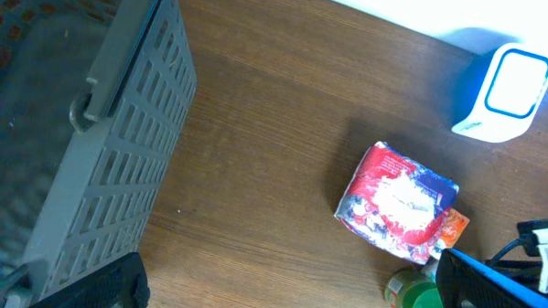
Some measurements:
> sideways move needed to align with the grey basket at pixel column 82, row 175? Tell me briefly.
0.117 m left.
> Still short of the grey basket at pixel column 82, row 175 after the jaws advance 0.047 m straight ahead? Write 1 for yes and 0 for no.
1
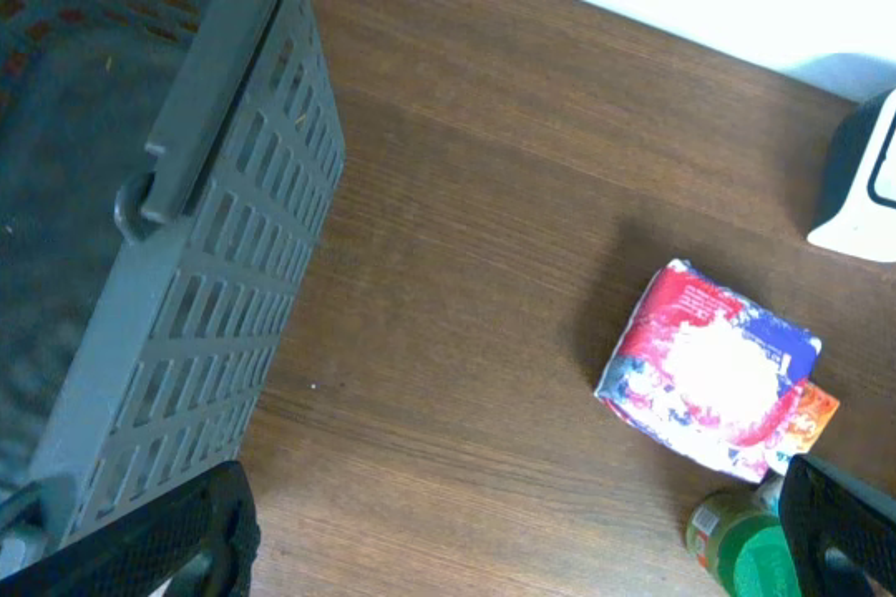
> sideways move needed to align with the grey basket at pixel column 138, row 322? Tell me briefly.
0.134 m left.
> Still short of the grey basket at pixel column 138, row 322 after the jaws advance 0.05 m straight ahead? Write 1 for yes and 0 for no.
1
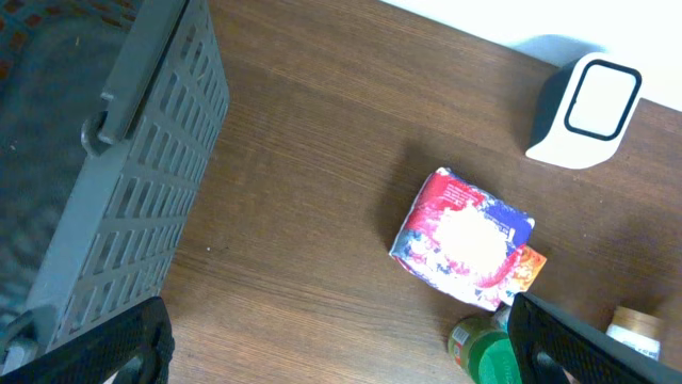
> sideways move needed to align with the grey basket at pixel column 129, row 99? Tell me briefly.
0.104 m left.
